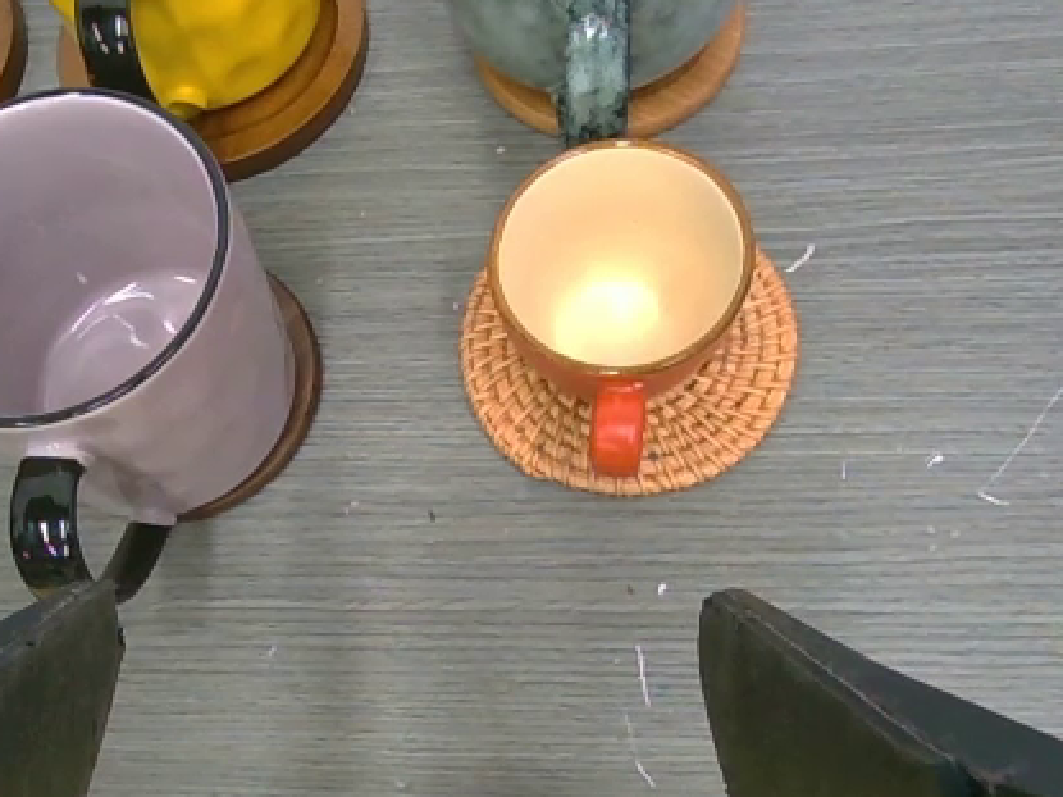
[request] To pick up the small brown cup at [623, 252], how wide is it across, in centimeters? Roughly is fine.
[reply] 6 cm.
